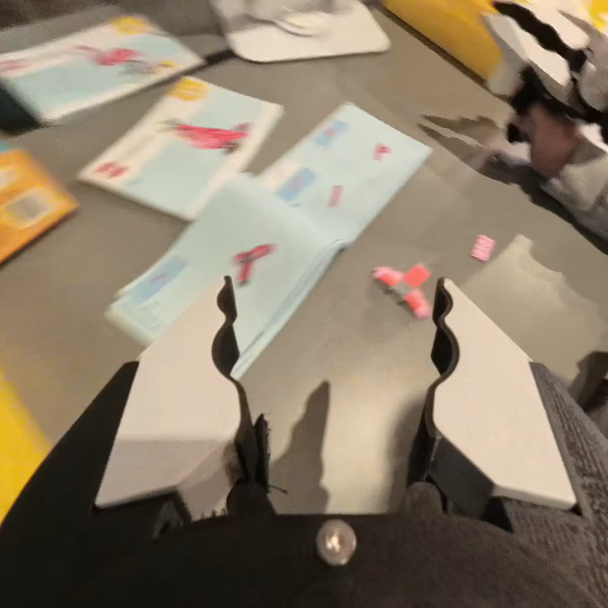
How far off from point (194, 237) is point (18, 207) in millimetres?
137

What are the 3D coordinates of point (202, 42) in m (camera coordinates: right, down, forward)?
(-0.131, -0.348, 0.479)

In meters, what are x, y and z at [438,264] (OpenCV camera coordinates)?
(0.144, -0.041, 0.342)

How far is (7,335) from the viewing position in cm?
29.7

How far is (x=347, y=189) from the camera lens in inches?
14.91

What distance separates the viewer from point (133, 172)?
1.211ft

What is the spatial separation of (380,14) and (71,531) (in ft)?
2.35

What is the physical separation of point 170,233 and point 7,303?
140 millimetres

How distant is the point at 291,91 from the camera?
0.45 m

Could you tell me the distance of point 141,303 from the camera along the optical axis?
0.31 meters

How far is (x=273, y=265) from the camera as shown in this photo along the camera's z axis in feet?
1.03

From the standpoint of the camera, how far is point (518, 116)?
37.5 cm

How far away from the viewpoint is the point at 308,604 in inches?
1.69

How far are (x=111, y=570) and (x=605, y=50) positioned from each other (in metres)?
0.51

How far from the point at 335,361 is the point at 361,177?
8.78 inches

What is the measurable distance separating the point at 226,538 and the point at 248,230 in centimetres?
29.2

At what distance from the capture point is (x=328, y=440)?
0.873 feet

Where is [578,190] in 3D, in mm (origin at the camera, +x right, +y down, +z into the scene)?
(316, -129, 353)
